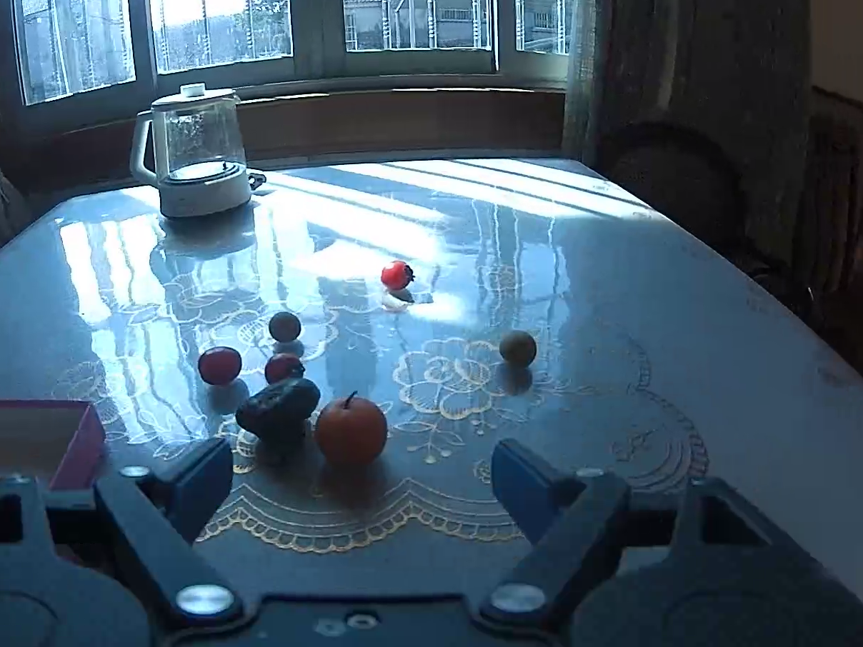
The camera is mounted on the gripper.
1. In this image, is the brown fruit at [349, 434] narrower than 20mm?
No.
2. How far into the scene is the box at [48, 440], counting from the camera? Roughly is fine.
Around 29cm.
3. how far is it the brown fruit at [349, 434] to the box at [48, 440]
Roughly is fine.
Around 20cm.
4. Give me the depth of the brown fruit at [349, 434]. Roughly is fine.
Around 27cm.
